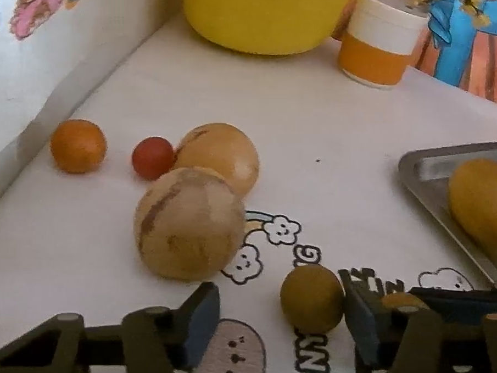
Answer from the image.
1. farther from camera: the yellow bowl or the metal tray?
The yellow bowl
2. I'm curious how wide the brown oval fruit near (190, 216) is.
0.047 meters
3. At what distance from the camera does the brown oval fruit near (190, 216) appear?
0.160 meters
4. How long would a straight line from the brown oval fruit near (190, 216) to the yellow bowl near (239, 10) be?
0.258 meters
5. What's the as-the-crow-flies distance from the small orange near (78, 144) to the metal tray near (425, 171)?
0.243 meters
